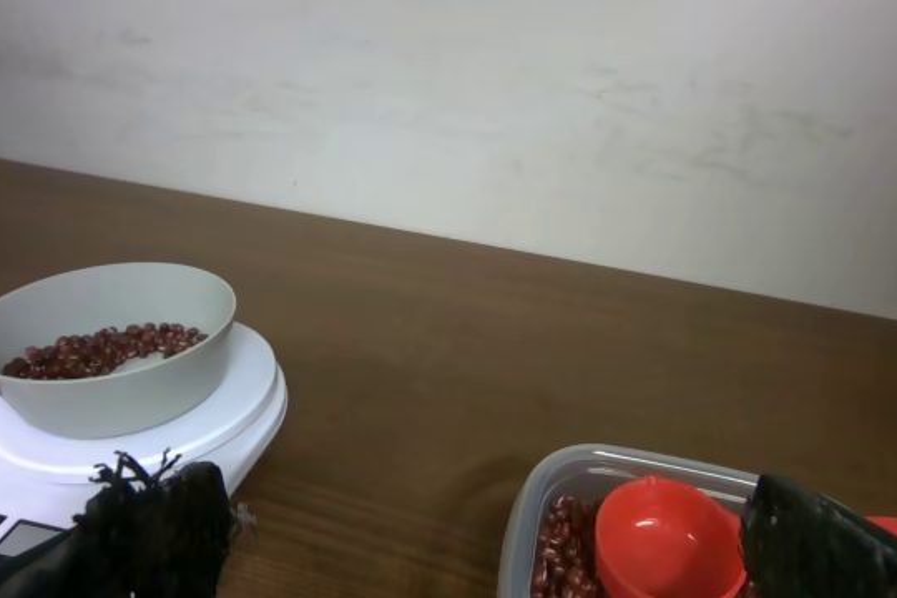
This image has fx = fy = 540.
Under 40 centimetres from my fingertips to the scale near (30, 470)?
yes
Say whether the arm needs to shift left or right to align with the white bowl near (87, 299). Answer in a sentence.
Aligning the TCP with the white bowl requires a shift to the left.
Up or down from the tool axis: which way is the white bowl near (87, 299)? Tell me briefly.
Go down.
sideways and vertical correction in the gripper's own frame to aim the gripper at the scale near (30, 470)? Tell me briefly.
It's 22.4 centimetres to the left and 11.2 centimetres down.
